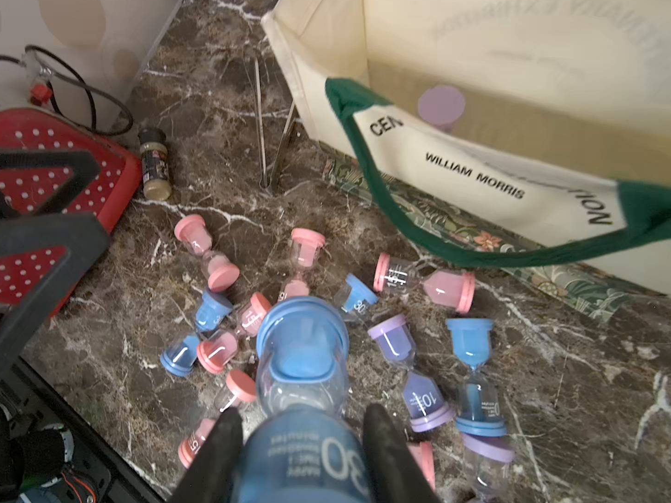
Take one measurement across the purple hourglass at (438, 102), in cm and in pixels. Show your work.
Physical size ≈ 4.4 cm
Endpoints: (423, 92), (460, 118)
Size in the image = √((460 − 423)² + (118 − 92)²) = 45 px
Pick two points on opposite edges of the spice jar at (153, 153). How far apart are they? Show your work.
Physical size ≈ 11.3 cm
Endpoints: (151, 127), (158, 200)
Size in the image = √((158 − 151)² + (200 − 127)²) = 73 px
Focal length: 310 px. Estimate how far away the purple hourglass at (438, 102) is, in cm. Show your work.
Distance = focal length × physical size / size in the image = 310 × 4.4 / 45 = 30.3 cm
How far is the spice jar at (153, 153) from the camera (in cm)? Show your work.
Distance = focal length × physical size / size in the image = 310 × 11.3 / 73 = 48.0 cm
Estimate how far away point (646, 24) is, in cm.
21.0
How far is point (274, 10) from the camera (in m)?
0.21
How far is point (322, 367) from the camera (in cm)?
11.4
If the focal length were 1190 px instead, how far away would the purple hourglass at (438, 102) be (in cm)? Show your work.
Distance = focal length × physical size / size in the image = 1190 × 4.4 / 45 = 116.4 cm
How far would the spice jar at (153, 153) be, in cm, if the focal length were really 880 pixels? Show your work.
Distance = focal length × physical size / size in the image = 880 × 11.3 / 73 = 136.2 cm
